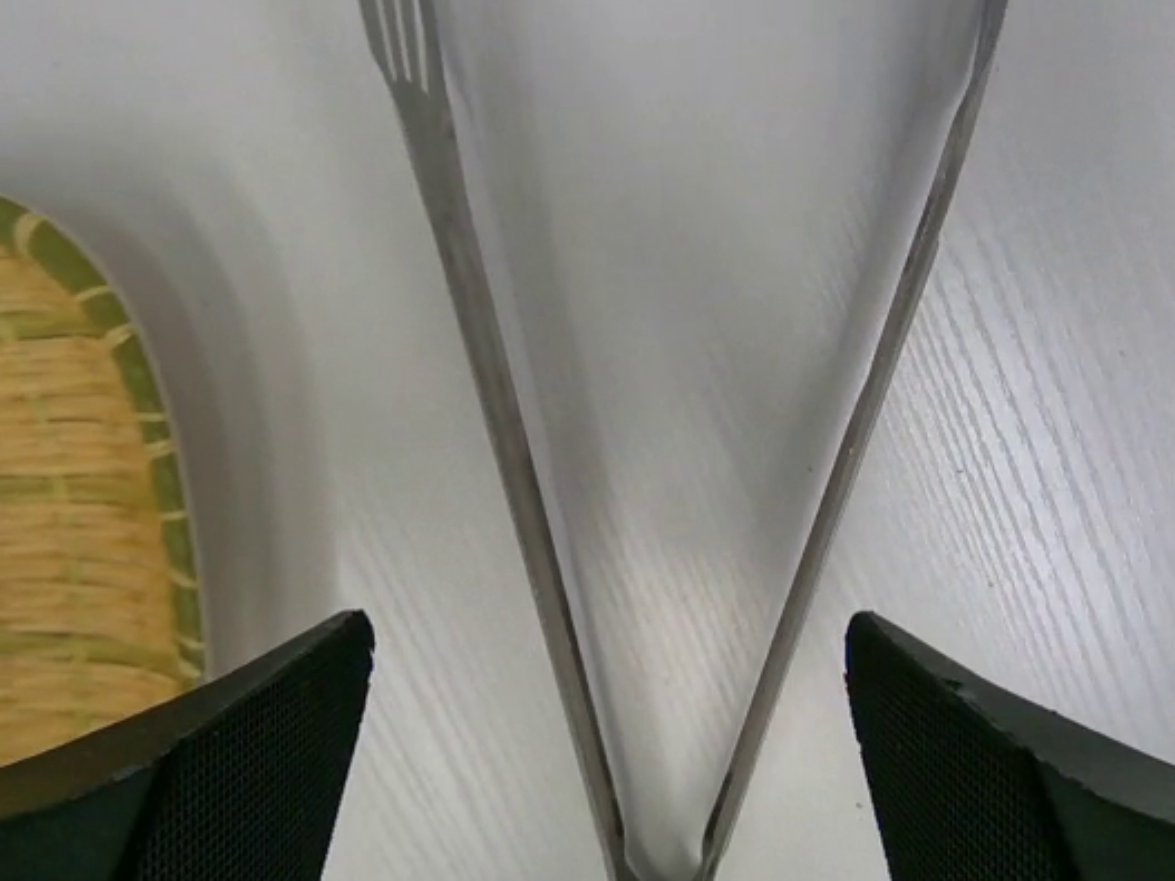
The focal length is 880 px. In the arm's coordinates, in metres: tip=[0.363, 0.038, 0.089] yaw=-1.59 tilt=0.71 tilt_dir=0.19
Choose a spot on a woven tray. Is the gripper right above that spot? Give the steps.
Woven tray: pixel (56, 623)
Going straight down, the gripper lands at: (655, 535)
Offset right in the picture ≈ -0.168 m
Offset up in the picture ≈ -0.032 m
Picture right, in the arm's axes = (cos(yaw), sin(yaw)) = (cos(-1.59), sin(-1.59)) = (-0.019, -1.000)
Picture up, in the arm's axes = (-sin(yaw), cos(yaw)) = (1.000, -0.019)
Move = offset right · picture right + offset up · picture up = -0.168 · (-0.019, -1.000) + (-0.032) · (1.000, -0.019) = (-0.029, 0.169) m
Goal = tip + move = (0.363, 0.038) + (-0.029, 0.169) = (0.334, 0.207) m
Length of the move = √((-0.029)² + 0.169²) = 0.171 m
Lined up (within 0.02 m)? 0.171 ≥ 0.02, so no
